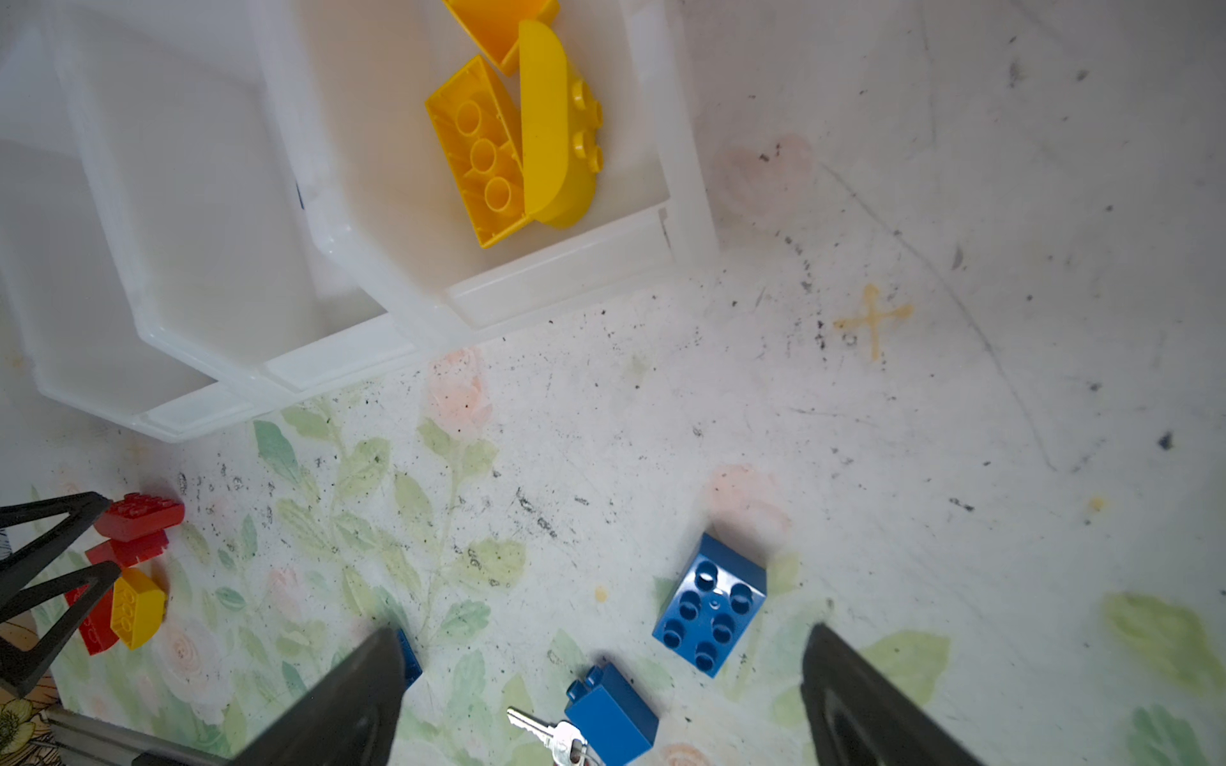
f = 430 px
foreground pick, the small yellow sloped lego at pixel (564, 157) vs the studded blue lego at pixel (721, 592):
the small yellow sloped lego
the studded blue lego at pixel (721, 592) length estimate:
5.1 centimeters
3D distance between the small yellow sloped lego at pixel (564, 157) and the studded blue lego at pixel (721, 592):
17.6 centimeters
